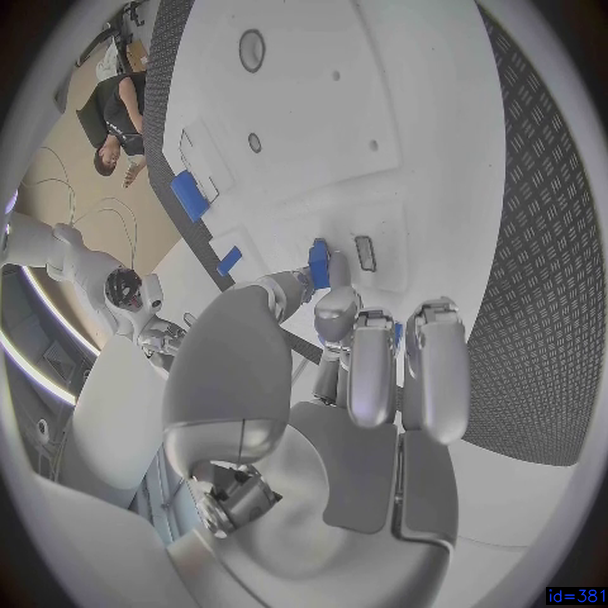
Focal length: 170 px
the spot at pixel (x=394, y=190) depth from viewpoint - 7.6cm
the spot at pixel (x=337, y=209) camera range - 10.2cm
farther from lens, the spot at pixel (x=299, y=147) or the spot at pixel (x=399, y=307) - the spot at pixel (x=399, y=307)
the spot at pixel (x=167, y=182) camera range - 28.1cm
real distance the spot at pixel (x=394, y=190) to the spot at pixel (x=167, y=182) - 45.9cm
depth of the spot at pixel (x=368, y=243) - 10.0cm
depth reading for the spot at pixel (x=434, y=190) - 6.2cm
